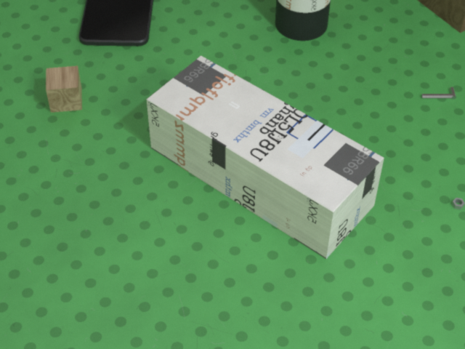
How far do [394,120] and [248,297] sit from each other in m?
0.261

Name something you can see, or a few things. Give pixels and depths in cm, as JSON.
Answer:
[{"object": "hex key", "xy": [441, 95], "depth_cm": 90.7}]

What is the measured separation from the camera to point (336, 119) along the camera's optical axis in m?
0.889

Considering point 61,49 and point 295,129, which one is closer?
point 295,129

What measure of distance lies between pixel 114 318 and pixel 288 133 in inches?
8.78

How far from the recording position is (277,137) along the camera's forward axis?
778mm

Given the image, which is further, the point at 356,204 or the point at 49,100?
the point at 49,100

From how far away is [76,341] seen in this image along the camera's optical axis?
0.721 metres

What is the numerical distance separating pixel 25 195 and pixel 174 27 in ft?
0.910

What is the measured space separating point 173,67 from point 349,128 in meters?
0.203

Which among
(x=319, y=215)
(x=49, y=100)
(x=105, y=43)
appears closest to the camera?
(x=319, y=215)

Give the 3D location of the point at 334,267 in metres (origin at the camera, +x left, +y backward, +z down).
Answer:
(-0.091, -0.771, 0.082)

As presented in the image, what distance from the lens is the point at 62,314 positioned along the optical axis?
2.422ft

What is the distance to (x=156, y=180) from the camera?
83.5cm

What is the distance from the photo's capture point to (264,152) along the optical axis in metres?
0.766

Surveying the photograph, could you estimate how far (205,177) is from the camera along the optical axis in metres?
0.827

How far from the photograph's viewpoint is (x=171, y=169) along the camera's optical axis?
0.844 metres

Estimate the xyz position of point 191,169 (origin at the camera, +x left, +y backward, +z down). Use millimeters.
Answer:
(39, -835, -5)
